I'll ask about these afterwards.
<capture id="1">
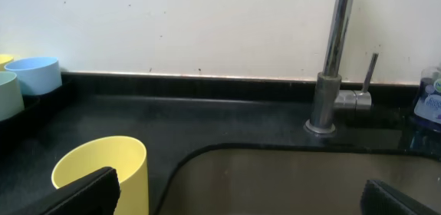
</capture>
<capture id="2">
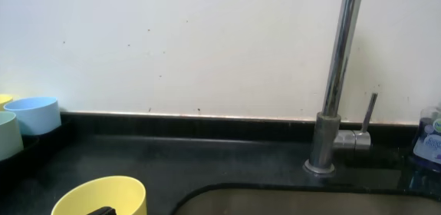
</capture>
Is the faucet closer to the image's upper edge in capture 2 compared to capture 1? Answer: no
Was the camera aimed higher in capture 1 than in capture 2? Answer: no
